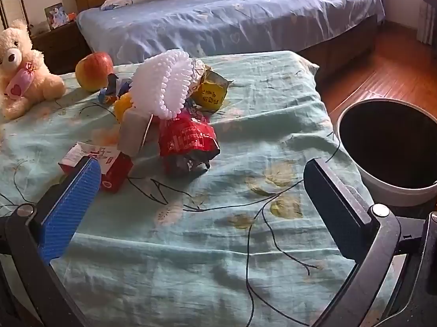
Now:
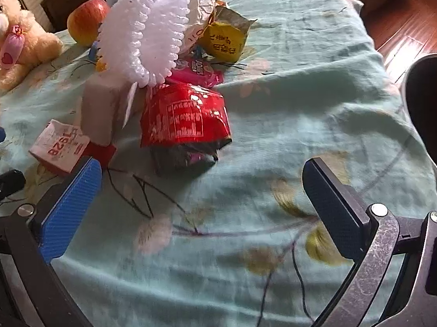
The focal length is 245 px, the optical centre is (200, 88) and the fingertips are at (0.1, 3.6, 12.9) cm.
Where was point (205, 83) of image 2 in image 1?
[199, 120]
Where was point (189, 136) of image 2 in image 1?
[196, 146]
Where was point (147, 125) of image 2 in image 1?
[165, 143]
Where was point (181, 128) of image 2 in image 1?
[191, 142]
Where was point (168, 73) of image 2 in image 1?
[179, 111]
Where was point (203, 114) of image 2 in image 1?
[203, 136]
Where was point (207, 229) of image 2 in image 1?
[205, 207]
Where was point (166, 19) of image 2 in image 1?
[178, 77]
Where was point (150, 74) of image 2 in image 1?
[169, 111]
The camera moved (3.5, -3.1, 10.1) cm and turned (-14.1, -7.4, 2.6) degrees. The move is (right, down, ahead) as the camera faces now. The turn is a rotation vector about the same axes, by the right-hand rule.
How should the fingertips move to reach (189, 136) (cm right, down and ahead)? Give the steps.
Match in image 1: (196, 146)
Lens distortion: small
With the camera's turn undone = (196, 146) rotated by (14.1, 7.4, -2.6) degrees = (229, 84)
Shift in y = 84 - 136 = -52 px
Pixels from centre = 84 - 88 = -4 px
Depth = (focal length · move down - pixels from centre · move ahead) / shift = (245 · (-3.1) - (-4) · 10.1) / (-52) = (-759.5 - (-40.4)) / (-52) = -719.1 / (-52) = 13.8 cm
Right of the camera = (x - centre x) · depth / focal length = (189 - 200) · 13.8 / 245 = -0.6 cm
Down from the camera = (y - centre y) · depth / focal length = (136 - 88) · 13.8 / 245 = 2.7 cm
From the fingertips = (right, down, depth) - fingertips = (-0.6, 2.7, 13.8) - (0.1, 3.6, 12.9) = (-0.7, -0.9, 0.9) cm
Between the fingers? maybe
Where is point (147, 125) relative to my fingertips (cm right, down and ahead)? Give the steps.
Match in image 1: (165, 143)
Lens distortion: small
With the camera's turn undone = (165, 143) rotated by (14.1, 7.4, -2.6) degrees = (199, 82)
Shift in x = 199 - 147 = 52 px
Pixels from centre = 199 - 200 = -1 px
Depth = (focal length · move right - pixels from centre · move ahead) / shift = (245 · 3.5 - (-1) · 10.1) / 52 = (857.5 - (-10.1)) / 52 = 867.6 / 52 = 16.7 cm
Right of the camera = (x - centre x) · depth / focal length = (147 - 200) · 16.7 / 245 = -3.6 cm
Down from the camera = (y - centre y) · depth / focal length = (125 - 88) · 16.7 / 245 = 2.5 cm
From the fingertips = (right, down, depth) - fingertips = (-3.6, 2.5, 16.7) - (0.1, 3.6, 12.9) = (-3.7, -1.1, 3.8) cm
Between the fingers? no
